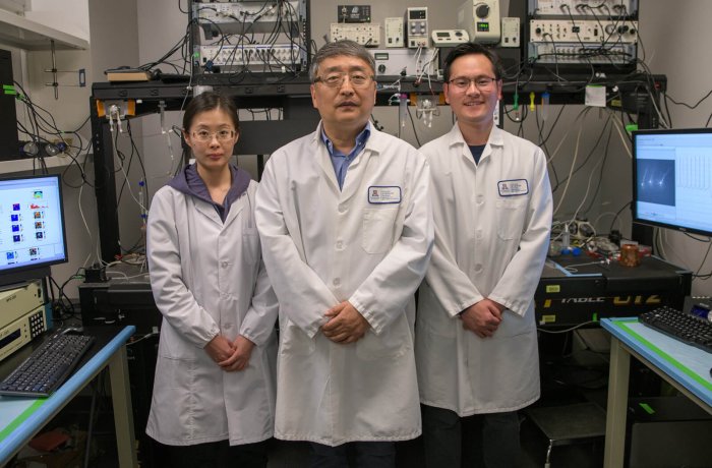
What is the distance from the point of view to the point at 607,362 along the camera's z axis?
2924 millimetres

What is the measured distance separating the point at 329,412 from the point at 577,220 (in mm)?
1921

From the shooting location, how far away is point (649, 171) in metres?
2.02

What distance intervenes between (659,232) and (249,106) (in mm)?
2064

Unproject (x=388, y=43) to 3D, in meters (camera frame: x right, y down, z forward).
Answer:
(0.15, -0.87, 2.49)

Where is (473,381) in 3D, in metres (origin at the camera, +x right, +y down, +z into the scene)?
(0.37, 0.46, 1.73)

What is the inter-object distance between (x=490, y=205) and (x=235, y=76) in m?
1.28

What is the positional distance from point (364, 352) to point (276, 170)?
23.1 inches

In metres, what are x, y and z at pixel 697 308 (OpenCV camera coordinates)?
(1.09, 0.24, 1.75)

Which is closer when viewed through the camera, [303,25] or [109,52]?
[303,25]

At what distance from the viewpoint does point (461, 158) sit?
1.76m

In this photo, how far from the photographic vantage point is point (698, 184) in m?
1.80

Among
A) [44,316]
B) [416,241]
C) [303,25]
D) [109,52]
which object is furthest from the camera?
[109,52]

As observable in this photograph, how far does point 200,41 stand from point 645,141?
1.90 meters

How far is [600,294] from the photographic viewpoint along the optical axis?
2084mm

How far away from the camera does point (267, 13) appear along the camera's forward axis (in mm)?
2381

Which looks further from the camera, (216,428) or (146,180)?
(146,180)

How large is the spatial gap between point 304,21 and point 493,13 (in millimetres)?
869

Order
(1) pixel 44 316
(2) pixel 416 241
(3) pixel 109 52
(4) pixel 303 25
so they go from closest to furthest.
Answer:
(2) pixel 416 241 → (1) pixel 44 316 → (4) pixel 303 25 → (3) pixel 109 52

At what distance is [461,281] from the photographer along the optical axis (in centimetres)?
167

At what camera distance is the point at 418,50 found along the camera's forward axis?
2461 mm

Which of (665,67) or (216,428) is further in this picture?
(665,67)

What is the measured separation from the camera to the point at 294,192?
157cm
